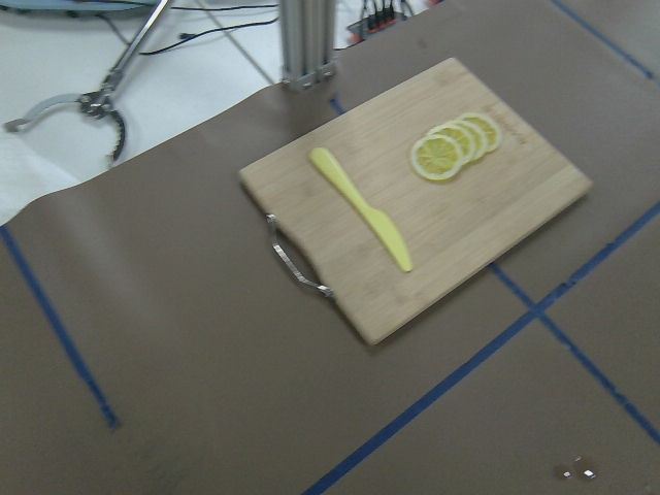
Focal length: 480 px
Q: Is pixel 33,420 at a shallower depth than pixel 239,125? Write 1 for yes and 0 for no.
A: 1
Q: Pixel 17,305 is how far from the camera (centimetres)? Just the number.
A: 46.4
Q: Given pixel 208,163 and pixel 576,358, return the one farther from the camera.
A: pixel 208,163
